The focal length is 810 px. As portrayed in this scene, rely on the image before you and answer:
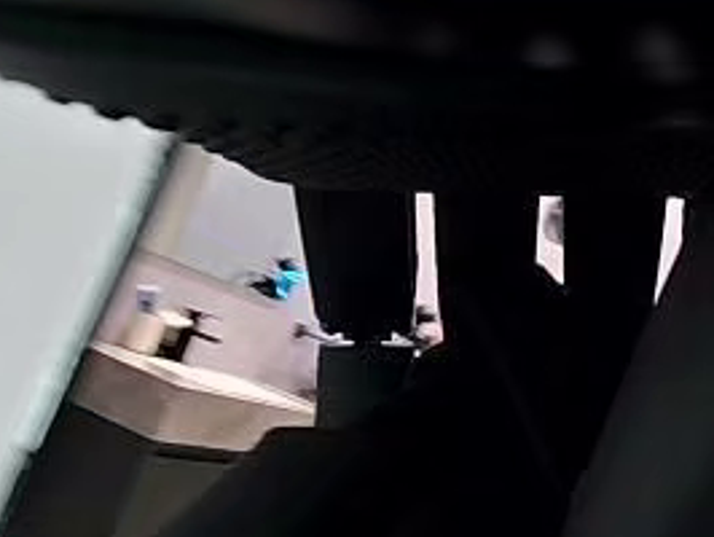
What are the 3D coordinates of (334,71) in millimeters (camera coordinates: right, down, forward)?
(-1, -14, 64)

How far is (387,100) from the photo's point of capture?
0.065 m

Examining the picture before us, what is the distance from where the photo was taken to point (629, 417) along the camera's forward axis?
0.066m

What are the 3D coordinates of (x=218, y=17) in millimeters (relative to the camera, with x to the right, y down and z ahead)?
(-9, -17, 64)

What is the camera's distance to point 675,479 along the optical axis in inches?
2.32

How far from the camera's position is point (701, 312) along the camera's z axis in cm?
5.9

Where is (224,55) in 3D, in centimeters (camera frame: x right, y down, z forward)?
(-0.9, -1.5, 6.6)

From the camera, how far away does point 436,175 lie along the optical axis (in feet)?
0.248

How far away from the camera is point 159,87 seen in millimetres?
70

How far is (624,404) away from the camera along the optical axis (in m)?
0.067

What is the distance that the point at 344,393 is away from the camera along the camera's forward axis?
0.414ft

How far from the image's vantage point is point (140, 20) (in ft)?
0.217
